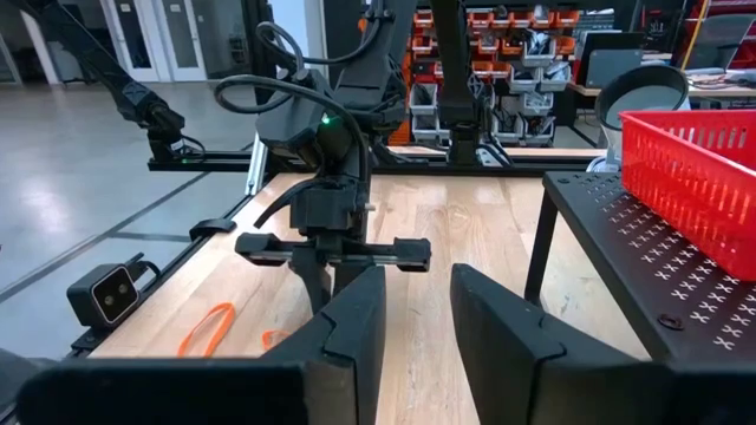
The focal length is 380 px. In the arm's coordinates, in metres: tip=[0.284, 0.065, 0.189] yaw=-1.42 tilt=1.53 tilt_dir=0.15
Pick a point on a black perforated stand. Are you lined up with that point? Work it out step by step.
Black perforated stand: pixel (689, 306)
Spot straight below the gripper: below the image
Offset right in the image ≈ 0.130 m
Offset up in the image ≈ 0.053 m
Image right, in the arm's axes = (cos(yaw), sin(yaw)) = (cos(-1.42), sin(-1.42)) = (0.150, -0.989)
Image up, in the arm's axes = (-sin(yaw), cos(yaw)) = (0.989, 0.150)
Move = offset right × image right + offset up × image up = 0.130 × (0.150, -0.989) + 0.053 × (0.989, 0.150) = (0.072, -0.121) m
Goal = tip + move = (0.284, 0.065) + (0.072, -0.121) = (0.356, -0.056) m
Length of the move = √(0.072² + (-0.121)²) = 0.141 m
Lined up (within 0.02 m)? 0.141 ≥ 0.02, so no
